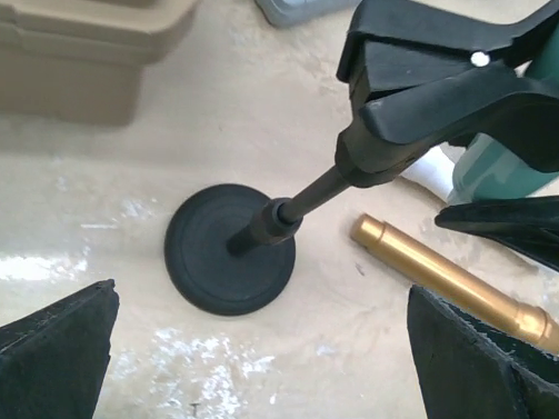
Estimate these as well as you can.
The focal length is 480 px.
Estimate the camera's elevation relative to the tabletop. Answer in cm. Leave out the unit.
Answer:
39.5
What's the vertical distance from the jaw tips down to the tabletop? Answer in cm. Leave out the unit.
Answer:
25.1
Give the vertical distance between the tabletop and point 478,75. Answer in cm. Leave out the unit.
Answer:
31.0
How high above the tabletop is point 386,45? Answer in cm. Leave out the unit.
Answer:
29.9
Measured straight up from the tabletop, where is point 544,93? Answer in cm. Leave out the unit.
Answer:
31.6
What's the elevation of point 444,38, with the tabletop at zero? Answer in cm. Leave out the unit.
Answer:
30.5
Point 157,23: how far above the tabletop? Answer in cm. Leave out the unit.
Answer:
18.8
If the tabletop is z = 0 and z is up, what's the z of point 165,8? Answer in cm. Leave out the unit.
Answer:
18.8
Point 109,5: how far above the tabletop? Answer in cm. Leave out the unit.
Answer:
19.0
